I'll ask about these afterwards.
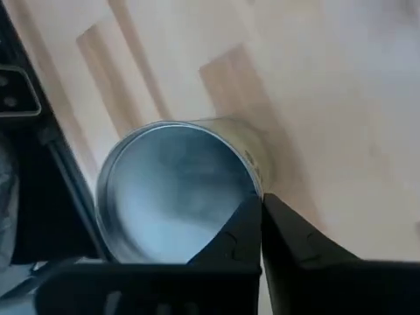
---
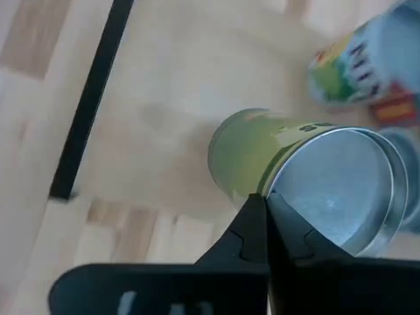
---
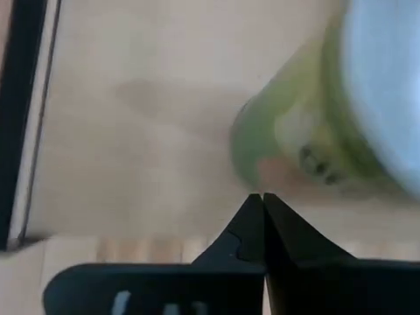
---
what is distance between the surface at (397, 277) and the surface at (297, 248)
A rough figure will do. about 3 centimeters
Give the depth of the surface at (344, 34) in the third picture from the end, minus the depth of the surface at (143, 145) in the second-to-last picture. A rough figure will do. -5 centimeters
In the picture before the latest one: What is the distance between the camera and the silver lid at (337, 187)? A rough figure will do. about 13 centimeters
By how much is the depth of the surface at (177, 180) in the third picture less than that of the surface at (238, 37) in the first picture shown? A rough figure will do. 5 centimeters
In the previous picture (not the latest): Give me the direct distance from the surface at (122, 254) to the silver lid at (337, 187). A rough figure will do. about 14 centimeters
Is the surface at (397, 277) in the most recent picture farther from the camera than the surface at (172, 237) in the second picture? no
